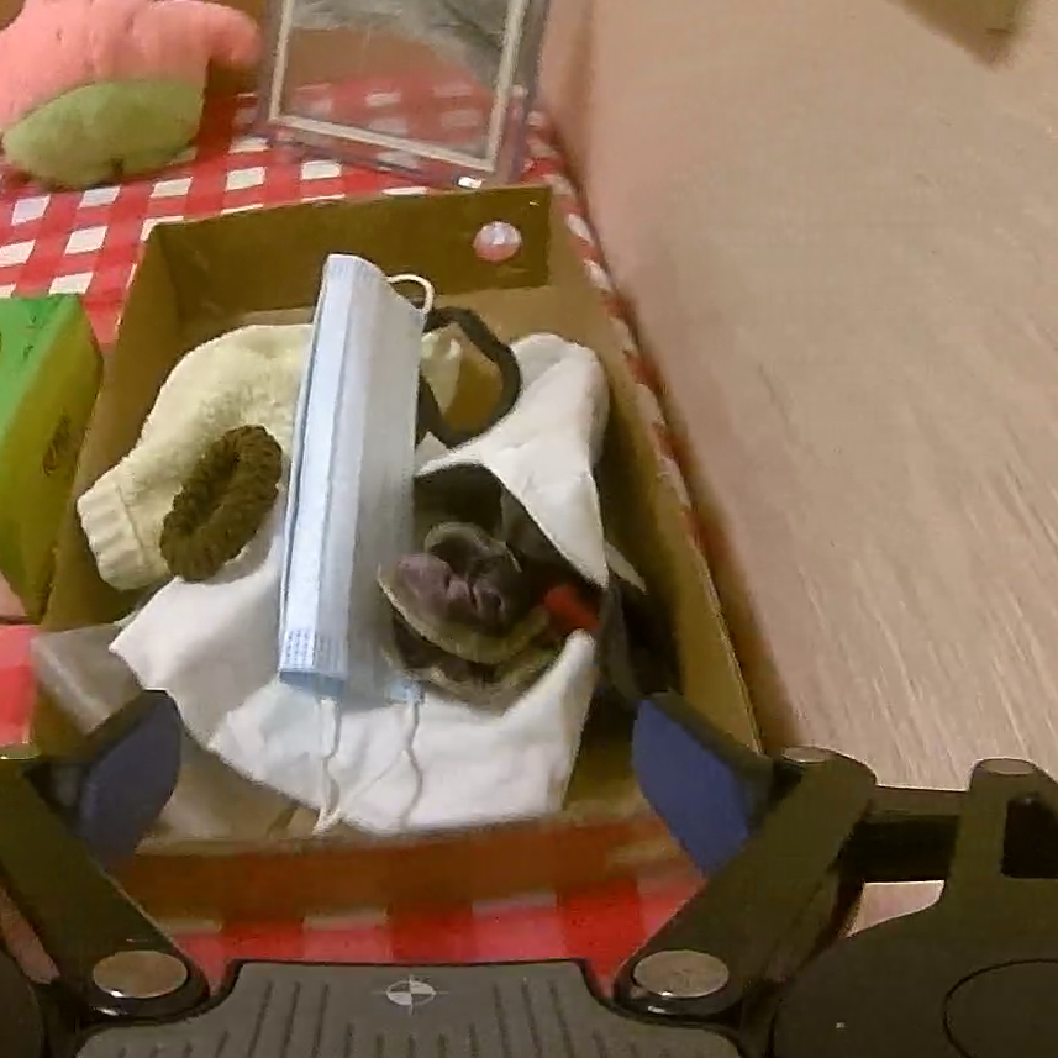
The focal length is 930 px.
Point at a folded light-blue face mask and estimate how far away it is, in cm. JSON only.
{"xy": [351, 474], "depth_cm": 31.1}
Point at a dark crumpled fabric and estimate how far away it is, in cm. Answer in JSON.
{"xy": [474, 591], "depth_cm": 27.9}
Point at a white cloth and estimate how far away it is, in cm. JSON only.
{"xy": [499, 746], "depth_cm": 27.6}
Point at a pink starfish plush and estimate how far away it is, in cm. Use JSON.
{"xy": [98, 42], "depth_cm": 57.2}
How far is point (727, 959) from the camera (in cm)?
6.3
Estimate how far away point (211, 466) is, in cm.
32.2
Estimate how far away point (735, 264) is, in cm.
34.2
